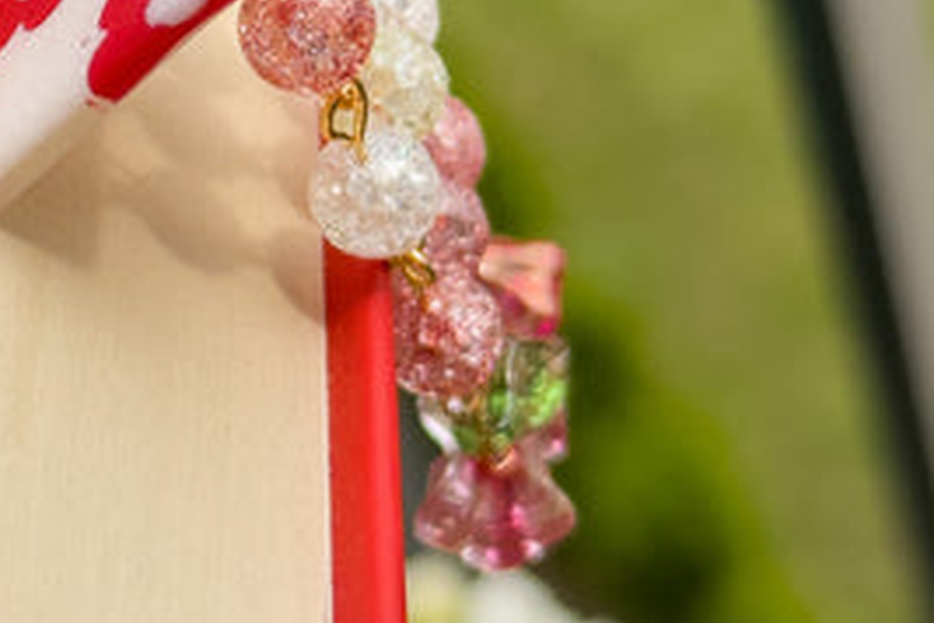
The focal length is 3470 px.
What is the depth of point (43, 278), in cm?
21.0
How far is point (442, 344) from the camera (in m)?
0.230
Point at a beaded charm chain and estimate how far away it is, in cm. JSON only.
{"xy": [414, 190], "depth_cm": 21.6}
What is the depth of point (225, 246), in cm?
21.9
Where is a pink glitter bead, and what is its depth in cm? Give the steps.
Position in the image: (494, 509)
Edge pixels: (421, 505), (571, 516)
Size in pixels = √((571 - 421)² + (516 - 505)²) = 150 px
Actual size ≈ 1.0 cm
Distance from the camera = focal length · actual size / size in pixels = 3470 · 1.0 / 150 = 23.1 cm
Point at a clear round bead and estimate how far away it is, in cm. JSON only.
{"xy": [376, 194], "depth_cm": 21.5}
